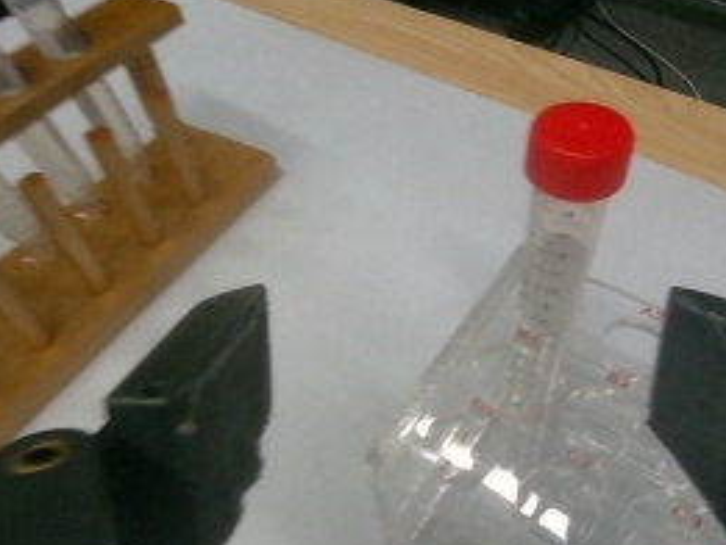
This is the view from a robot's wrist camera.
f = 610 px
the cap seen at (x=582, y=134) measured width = 0.019 m
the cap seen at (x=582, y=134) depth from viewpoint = 0.118 m
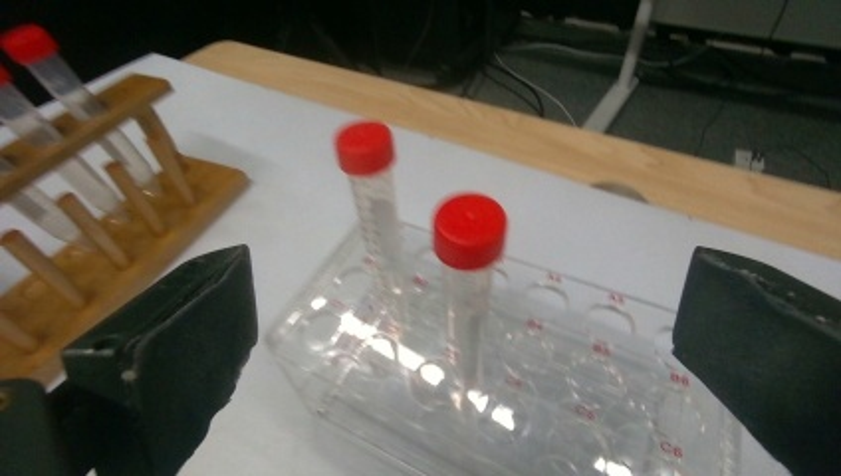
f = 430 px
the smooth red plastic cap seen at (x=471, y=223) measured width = 0.019 m
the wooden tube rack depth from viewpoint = 0.260 m
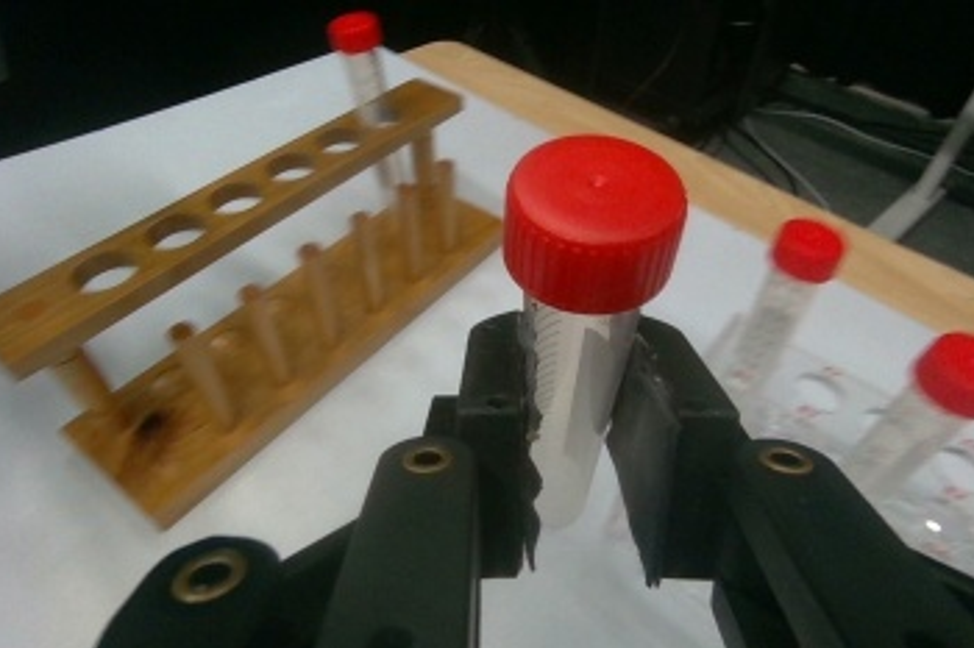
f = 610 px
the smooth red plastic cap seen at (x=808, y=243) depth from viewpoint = 0.183 m
